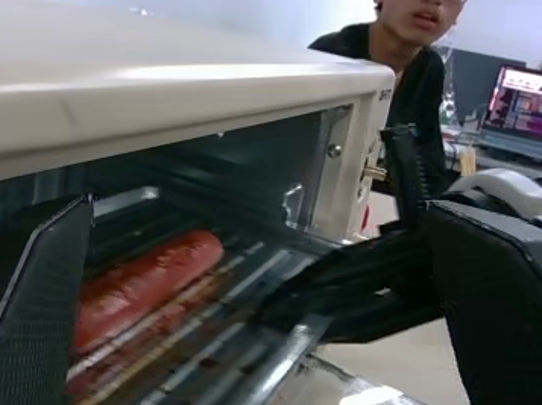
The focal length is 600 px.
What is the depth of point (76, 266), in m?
0.098
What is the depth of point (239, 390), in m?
0.209
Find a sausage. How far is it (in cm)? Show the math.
Pixel: (117, 298)
Edge pixels: (124, 264), (153, 309)
Span in pixels = sqrt((153 - 124)^2 + (309 - 264)^2) = 54 px
Real span: about 2.2 cm
Depth = focal length * real span / span in pixels = 600 * 2.2 / 54 = 24.4 cm
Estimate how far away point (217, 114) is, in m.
0.168
